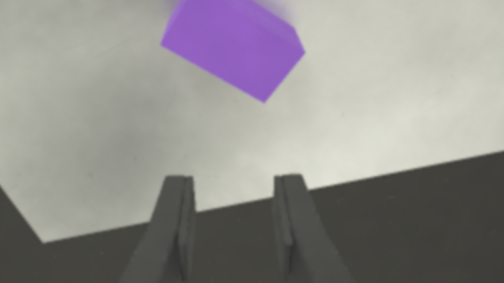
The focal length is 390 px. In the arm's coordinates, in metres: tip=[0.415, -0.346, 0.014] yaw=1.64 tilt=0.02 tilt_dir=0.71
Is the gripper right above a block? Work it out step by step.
Block: at (232, 37)
Where the gripper would land: (228, 52)
Offset right in the image ≈ 0.003 m
Offset up in the image ≈ 0.009 m
Image right, in the arm's axes = (cos(yaw), sin(yaw)) = (cos(1.64), sin(1.64)) = (-0.069, 0.998)
Image up, in the arm's axes = (-sin(yaw), cos(yaw)) = (-0.998, -0.069)
Move = offset right * image right + offset up * image up = 0.003 * (-0.069, 0.998) + 0.009 * (-0.998, -0.069) = (-0.009, 0.002) m
Target = tip + move = (0.415, -0.346) + (-0.009, 0.002) = (0.406, -0.344) m
Length of the move = sqrt((-0.009)^2 + 0.002^2) = 0.009 m
Lined up (within 0.02 m)? 0.009 < 0.02, so yes
